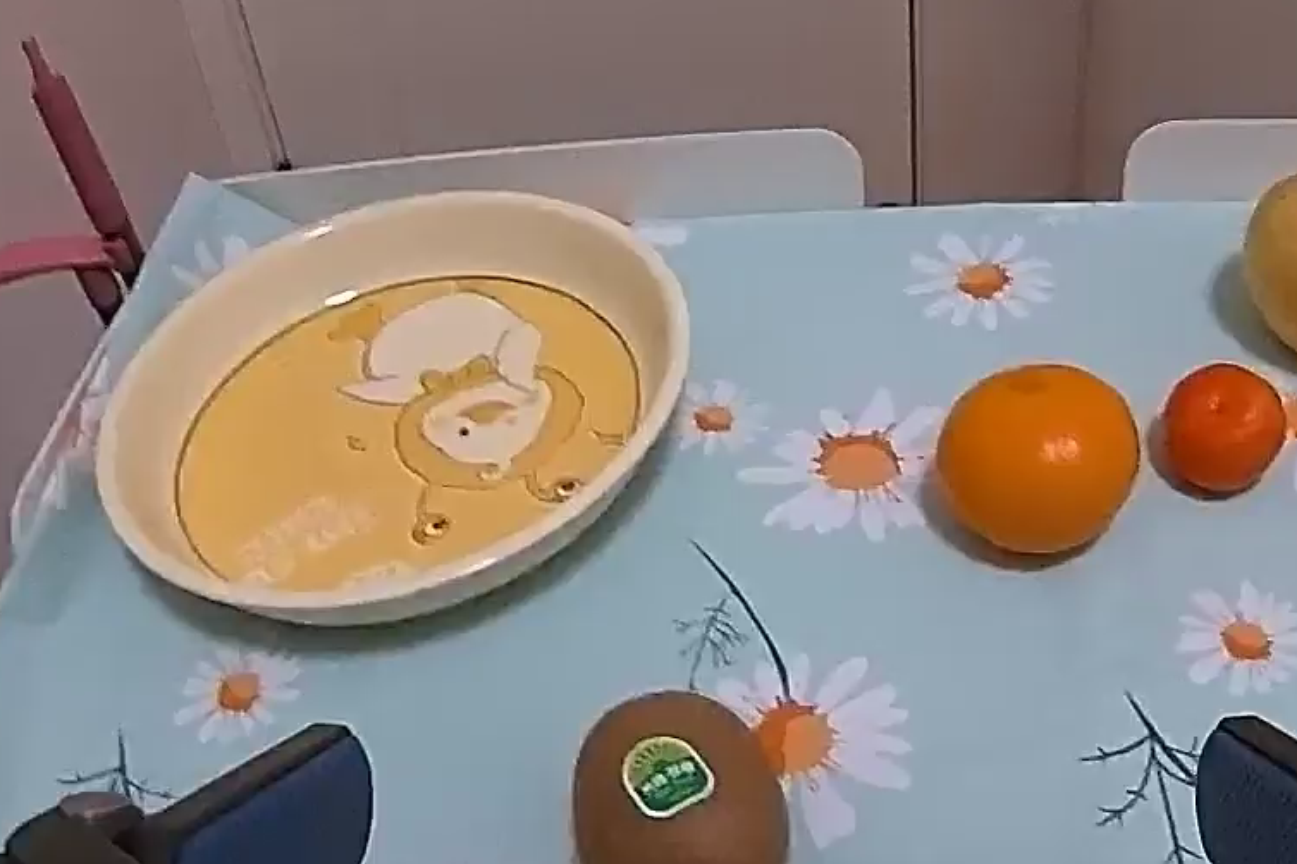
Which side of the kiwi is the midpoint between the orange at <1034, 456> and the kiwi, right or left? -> Right.
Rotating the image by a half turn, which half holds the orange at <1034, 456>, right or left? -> Left.
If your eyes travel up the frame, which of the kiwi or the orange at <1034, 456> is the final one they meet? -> The orange.
